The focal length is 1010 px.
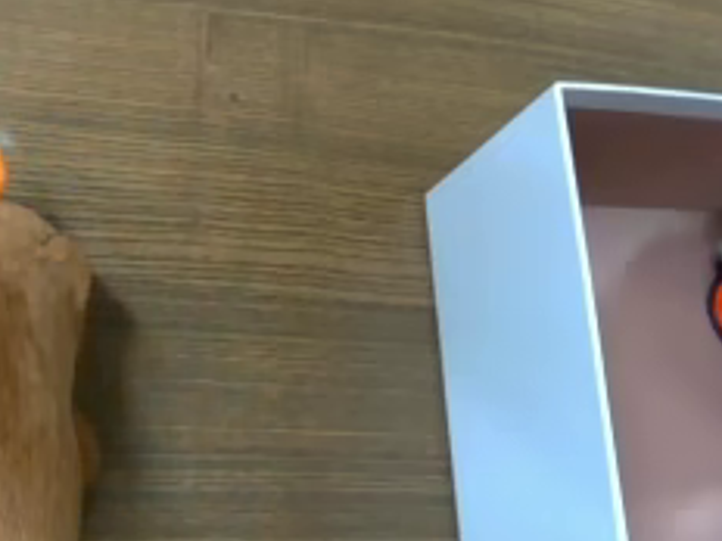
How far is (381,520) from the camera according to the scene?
0.328 m

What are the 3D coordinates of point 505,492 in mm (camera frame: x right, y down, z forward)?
(42, 66, 305)

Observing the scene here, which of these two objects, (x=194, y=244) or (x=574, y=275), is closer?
(x=574, y=275)

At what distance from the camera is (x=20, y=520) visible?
0.221m

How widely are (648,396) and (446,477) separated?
0.086m

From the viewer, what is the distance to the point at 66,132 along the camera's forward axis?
32.9 centimetres

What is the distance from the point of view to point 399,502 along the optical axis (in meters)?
0.332

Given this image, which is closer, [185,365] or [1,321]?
[1,321]

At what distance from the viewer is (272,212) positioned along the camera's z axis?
1.134 ft

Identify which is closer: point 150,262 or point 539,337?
point 539,337

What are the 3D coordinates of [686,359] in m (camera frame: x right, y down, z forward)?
(0.119, 0.033, 0.384)

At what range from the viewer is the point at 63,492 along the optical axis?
0.236 m

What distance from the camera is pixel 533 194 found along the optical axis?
11.47 inches

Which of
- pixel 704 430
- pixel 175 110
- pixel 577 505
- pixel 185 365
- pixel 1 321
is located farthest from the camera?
pixel 704 430

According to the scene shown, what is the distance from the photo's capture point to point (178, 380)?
0.318 metres

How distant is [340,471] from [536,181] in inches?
4.42

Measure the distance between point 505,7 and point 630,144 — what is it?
0.104m

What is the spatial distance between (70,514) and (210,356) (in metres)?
0.093

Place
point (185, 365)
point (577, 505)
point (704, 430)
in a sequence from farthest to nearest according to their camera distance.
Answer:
1. point (704, 430)
2. point (185, 365)
3. point (577, 505)

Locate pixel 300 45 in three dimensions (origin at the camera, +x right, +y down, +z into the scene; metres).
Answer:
(-0.023, -0.082, 0.369)

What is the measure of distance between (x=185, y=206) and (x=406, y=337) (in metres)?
0.087

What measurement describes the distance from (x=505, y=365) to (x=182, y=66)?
0.497 feet

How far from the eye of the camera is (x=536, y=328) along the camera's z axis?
11.35 inches
